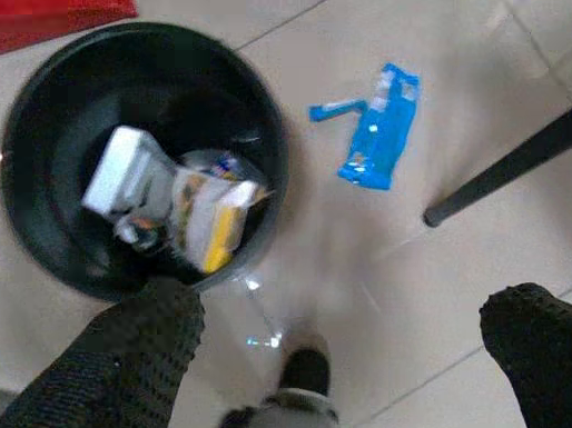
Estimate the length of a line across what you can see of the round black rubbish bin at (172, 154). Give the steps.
Physical size ≈ 25.7 cm
Endpoints: (2, 176), (284, 141)
Apparent size = √((284 − 2)² + (176 − 141)²) = 284 px
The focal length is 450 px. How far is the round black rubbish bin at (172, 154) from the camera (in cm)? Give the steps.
Distance = focal length × physical size ÷ apparent size = 450 × 25.7 ÷ 284 = 40.7 cm
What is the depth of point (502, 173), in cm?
39.5
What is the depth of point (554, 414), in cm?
7.9
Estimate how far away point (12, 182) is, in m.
0.407
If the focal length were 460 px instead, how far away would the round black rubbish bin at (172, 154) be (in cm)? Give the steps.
Distance = focal length × physical size ÷ apparent size = 460 × 25.7 ÷ 284 = 41.6 cm
